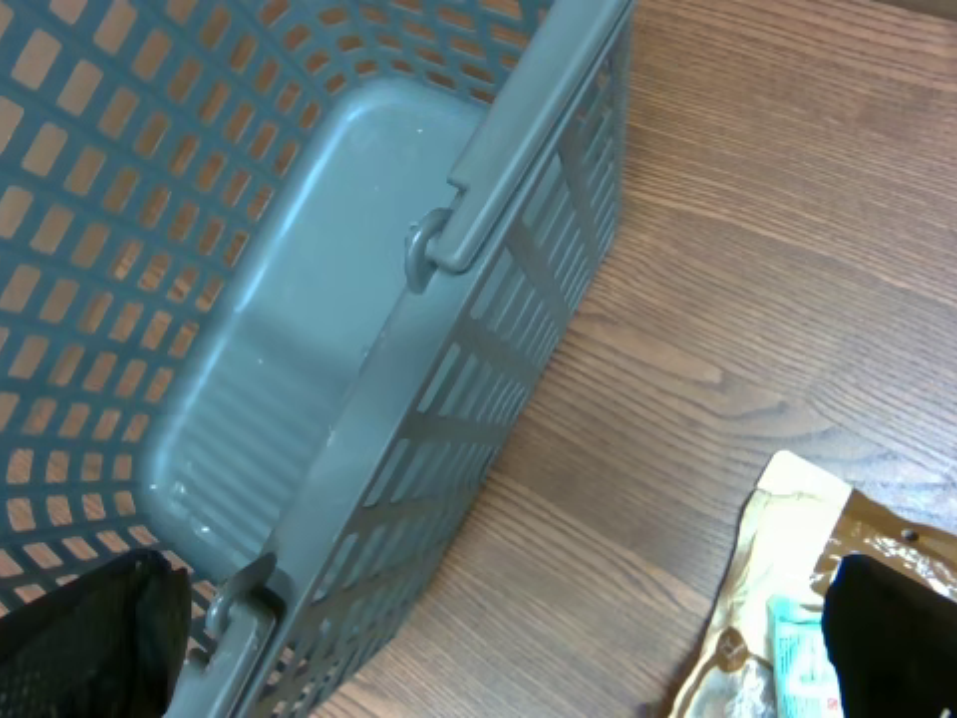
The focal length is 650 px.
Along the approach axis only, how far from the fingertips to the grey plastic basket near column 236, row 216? The fingertips would draw even with the grey plastic basket near column 236, row 216 after a forward move of 366 mm.
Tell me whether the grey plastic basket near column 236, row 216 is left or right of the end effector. To reach the grey plastic basket near column 236, row 216, the hand has to go left.
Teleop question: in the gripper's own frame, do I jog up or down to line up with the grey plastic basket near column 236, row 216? In the gripper's frame, pointing straight at the grey plastic basket near column 236, row 216 requires the gripper to move down.
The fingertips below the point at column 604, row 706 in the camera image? No.
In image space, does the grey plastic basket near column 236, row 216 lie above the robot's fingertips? Yes.
